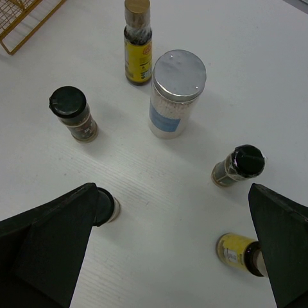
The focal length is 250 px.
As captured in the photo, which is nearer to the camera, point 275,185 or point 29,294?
point 29,294

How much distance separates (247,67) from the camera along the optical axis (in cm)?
44.0

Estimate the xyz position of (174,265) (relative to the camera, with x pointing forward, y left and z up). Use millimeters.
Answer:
(355, -30, -157)

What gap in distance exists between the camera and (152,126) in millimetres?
376

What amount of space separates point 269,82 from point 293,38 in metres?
0.115

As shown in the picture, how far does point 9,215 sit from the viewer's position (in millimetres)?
361

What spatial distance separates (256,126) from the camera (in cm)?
41.3

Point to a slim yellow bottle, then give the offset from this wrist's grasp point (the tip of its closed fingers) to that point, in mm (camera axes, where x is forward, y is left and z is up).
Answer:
(136,48), offset (181, 32, 157)

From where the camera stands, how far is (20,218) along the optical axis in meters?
0.096

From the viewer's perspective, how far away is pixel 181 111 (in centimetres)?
29.4

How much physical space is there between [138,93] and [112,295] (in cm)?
30.1

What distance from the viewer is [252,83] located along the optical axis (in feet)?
1.421

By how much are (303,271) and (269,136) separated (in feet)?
1.198

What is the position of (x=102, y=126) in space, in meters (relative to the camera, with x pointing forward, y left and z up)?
(0.400, 0.079, 0.043)

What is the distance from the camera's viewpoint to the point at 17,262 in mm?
79

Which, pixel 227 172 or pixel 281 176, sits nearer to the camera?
pixel 227 172

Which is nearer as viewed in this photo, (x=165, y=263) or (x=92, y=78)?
(x=165, y=263)

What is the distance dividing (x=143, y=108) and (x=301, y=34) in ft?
1.133
